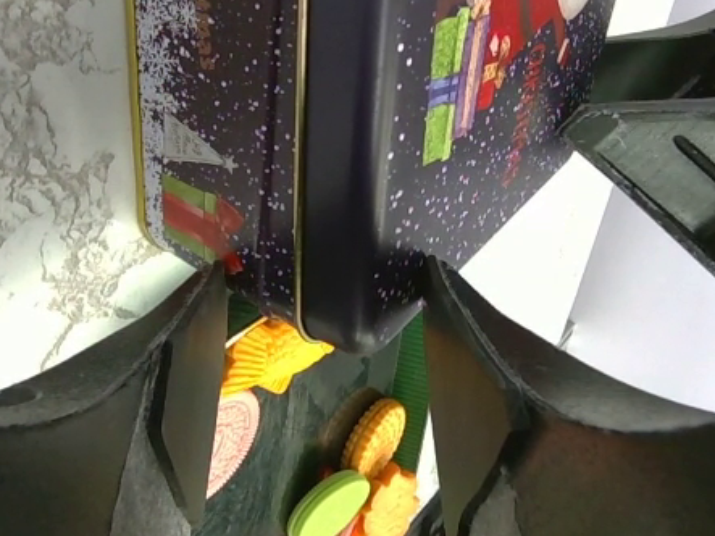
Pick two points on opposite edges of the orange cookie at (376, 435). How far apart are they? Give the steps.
Actual size ≈ 3.8 cm
Endpoints: (359, 471), (393, 401)
Size in pixels = √((393 - 359)² + (471 - 401)²) = 78 px
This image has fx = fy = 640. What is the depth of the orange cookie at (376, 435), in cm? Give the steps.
Distance from the camera = focal length × actual size / size in pixels = 640 × 3.8 / 78 = 31.2 cm
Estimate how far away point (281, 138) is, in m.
0.119
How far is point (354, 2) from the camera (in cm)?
10.2
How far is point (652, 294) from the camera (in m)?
0.768
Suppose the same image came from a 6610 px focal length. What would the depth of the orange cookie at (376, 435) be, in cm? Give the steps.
Distance from the camera = focal length × actual size / size in pixels = 6610 × 3.8 / 78 = 322.0 cm
